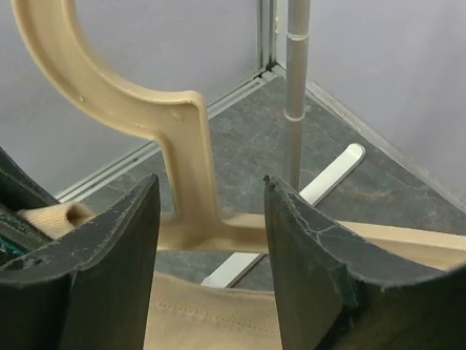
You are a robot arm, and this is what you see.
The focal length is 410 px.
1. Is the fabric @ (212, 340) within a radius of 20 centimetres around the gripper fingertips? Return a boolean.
True
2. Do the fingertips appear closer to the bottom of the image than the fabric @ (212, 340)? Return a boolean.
False
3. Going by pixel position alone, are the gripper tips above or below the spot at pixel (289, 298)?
Above
